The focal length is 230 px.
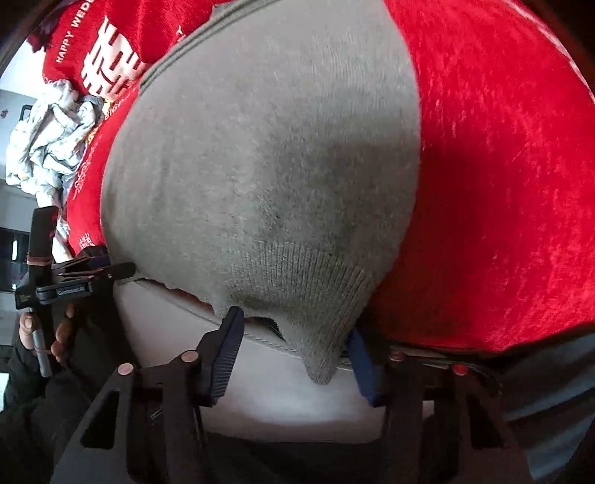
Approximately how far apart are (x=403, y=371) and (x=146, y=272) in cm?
25.2

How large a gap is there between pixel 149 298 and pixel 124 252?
0.220 ft

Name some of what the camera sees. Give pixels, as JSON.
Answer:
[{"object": "garment", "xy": [268, 168]}, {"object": "crumpled pale patterned cloth", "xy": [48, 134]}, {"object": "red blanket", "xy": [502, 168]}]

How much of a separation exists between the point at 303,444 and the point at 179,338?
5.77 inches

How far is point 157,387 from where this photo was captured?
0.202 feet

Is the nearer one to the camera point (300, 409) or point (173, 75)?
point (300, 409)

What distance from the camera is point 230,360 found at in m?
0.094

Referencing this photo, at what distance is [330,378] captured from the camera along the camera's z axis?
0.125 m

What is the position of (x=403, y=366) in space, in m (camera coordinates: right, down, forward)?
(0.040, 0.042, 0.069)

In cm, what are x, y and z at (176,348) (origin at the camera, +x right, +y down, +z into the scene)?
(-11.5, 9.4, 19.1)

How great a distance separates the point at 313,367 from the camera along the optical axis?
0.403 ft

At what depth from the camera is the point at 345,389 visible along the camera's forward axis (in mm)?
122

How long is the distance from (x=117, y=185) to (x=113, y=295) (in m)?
0.176

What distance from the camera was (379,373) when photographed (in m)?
0.070

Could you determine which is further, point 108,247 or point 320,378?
point 108,247

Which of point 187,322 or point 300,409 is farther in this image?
point 187,322

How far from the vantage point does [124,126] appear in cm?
22.0

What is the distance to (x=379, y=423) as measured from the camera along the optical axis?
0.108 meters
